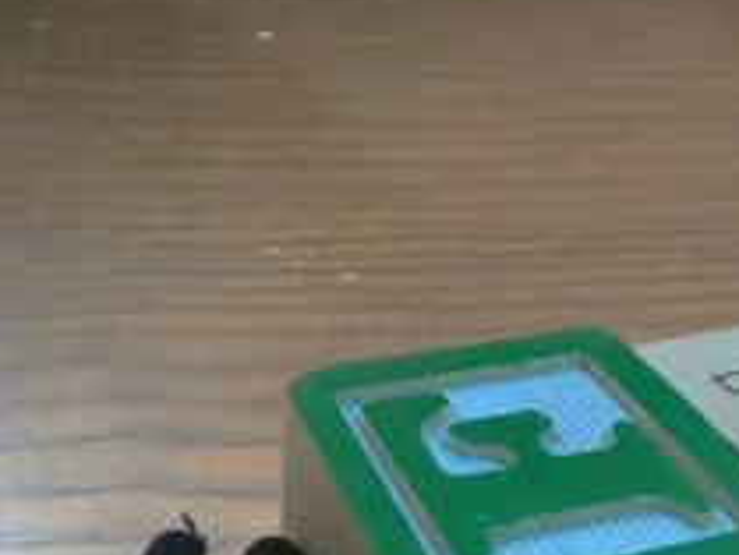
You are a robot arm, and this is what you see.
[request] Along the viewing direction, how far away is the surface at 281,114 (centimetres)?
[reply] 25.6 cm.
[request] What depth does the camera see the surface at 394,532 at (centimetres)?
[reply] 8.0 cm.
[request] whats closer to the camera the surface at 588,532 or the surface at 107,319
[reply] The surface at 588,532.
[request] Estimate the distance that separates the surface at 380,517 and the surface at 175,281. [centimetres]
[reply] 17.2 cm.
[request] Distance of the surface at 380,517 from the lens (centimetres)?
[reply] 8.1 cm.
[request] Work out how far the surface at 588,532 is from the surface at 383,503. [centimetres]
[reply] 1.4 cm.
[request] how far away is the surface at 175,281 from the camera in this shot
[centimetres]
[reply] 24.6 cm.
